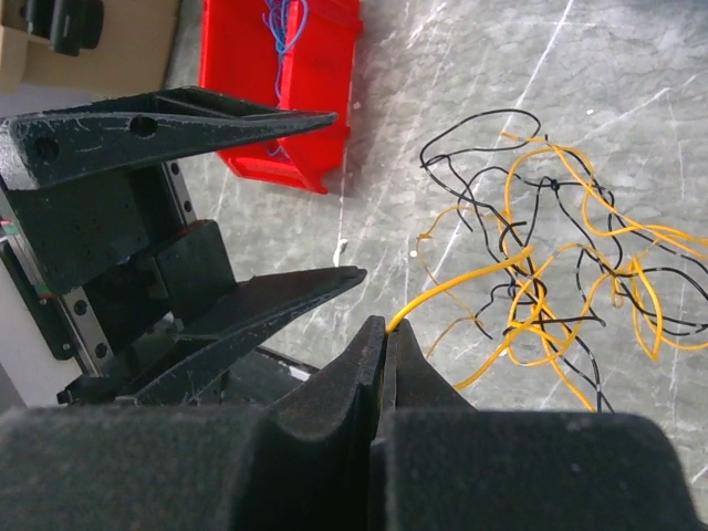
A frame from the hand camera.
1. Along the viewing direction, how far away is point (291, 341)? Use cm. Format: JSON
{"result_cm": 51.4}
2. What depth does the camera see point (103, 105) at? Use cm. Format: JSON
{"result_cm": 19.6}
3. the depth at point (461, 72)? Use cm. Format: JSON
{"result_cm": 35.9}
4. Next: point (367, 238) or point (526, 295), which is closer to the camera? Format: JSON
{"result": "point (526, 295)"}
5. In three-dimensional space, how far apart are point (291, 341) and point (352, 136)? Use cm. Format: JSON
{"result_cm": 22.0}
